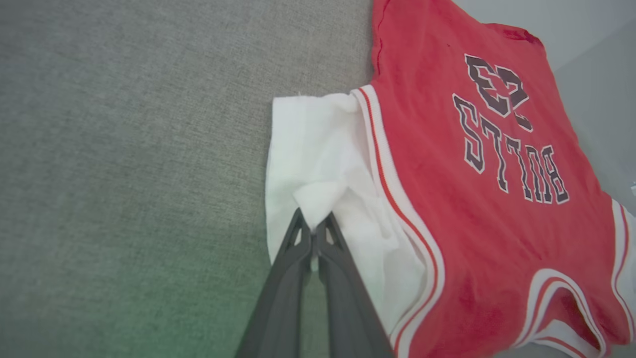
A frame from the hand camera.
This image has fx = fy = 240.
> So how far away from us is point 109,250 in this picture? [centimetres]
~9.1cm
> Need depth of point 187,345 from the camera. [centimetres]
~9.2cm
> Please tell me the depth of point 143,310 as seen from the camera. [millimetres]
~90mm
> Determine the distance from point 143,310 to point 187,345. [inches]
~0.9in
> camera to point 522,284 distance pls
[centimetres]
~14.8cm
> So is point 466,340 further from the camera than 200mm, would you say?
No
